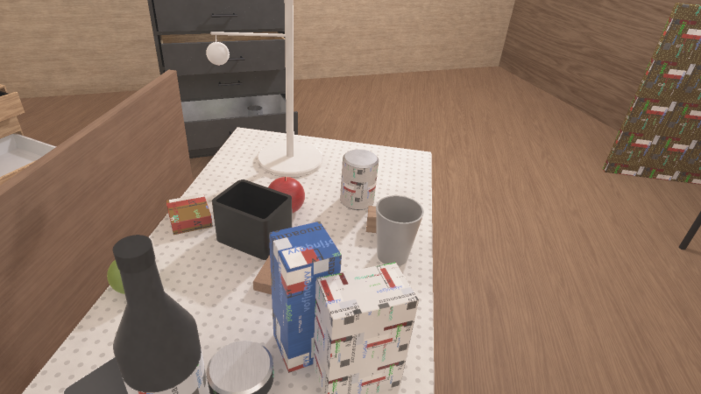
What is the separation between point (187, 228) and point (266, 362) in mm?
357

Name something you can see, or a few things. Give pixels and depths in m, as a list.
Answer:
- cup (395, 233): 0.770 m
- ball (217, 53): 0.871 m
- box (298, 286): 0.547 m

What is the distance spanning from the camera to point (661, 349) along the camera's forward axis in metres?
1.545

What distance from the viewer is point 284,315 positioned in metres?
0.586

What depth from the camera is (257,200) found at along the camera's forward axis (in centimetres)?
87.3

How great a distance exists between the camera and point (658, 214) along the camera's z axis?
87.86 inches

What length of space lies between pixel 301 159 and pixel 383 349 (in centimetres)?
61.4

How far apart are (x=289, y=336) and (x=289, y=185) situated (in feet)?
1.207

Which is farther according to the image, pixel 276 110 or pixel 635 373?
pixel 276 110

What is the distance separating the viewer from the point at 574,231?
6.797 feet

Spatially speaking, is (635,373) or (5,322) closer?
(5,322)

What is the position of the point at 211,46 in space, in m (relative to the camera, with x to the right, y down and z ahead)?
(-0.264, -0.286, 0.872)

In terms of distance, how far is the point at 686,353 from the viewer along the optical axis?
1.540 meters

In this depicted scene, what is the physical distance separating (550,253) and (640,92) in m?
1.047

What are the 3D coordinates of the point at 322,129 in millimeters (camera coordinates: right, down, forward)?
(-167, -410, 2758)

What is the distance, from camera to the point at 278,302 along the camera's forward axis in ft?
1.988

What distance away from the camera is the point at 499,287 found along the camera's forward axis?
1.743 m

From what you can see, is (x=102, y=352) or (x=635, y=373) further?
(x=635, y=373)
